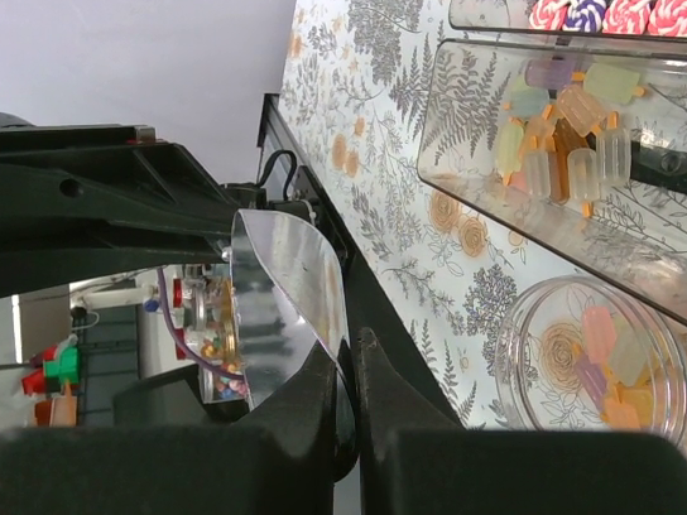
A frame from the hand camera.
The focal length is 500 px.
**Question:** From where the camera sits, does the point at [642, 193] lie nearer than the point at [38, 298]? Write 1 for yes and 0 for no.
**Answer:** 1

**Question:** Looking at this photo, is the point at [520, 245] or the point at [124, 345] farther from where the picture was taken?
**Answer:** The point at [124, 345].

**Question:** In terms of depth, which comes first from the camera: the point at [457, 143] or the point at [220, 229]?
**Answer:** The point at [220, 229] is closest.

**Question:** Find the distance between the point at [402, 5] and the camera.
**Answer:** I'd estimate 42.8 centimetres.

**Question:** Distance, the point at [38, 298] to the point at [520, 245]?
**Answer:** Looks like 107.4 centimetres.

**Question:** What is the true 3D distance from the point at [402, 5] to the point at [124, 345]?
**Answer:** ~263.0 centimetres

**Question:** What's the distance between the point at [220, 229] and the point at [457, 143]?
**Answer:** I'd say 20.3 centimetres.

